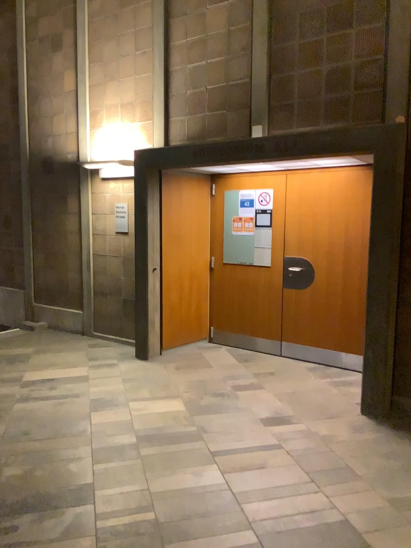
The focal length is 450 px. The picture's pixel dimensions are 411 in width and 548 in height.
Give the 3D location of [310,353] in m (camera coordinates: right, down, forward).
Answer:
(1.14, 0.92, 4.91)

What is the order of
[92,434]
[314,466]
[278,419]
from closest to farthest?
[314,466], [92,434], [278,419]

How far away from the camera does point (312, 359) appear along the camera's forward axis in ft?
15.9

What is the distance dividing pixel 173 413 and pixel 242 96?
9.73 ft

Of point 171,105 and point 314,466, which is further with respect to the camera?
point 171,105

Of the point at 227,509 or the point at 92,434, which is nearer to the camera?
the point at 227,509

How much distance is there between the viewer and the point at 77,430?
3211mm

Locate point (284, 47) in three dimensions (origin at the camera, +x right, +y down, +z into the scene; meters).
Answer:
(0.72, -1.99, 4.10)

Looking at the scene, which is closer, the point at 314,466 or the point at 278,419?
the point at 314,466

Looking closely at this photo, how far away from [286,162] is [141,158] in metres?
1.65

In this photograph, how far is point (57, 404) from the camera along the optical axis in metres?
3.64

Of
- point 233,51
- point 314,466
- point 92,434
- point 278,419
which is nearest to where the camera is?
point 314,466

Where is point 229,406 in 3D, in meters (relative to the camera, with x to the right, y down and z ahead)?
(0.20, 1.13, 3.69)

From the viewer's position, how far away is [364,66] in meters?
3.72

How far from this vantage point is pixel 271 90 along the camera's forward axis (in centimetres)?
420

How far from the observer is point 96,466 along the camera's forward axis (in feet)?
9.05

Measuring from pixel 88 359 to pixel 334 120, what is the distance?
133 inches

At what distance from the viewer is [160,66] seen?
4.90 metres

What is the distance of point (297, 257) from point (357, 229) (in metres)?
0.71

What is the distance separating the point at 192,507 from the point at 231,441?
764mm

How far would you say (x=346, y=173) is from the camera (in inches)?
180

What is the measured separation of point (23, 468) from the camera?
108 inches

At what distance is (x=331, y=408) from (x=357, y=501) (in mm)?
1226
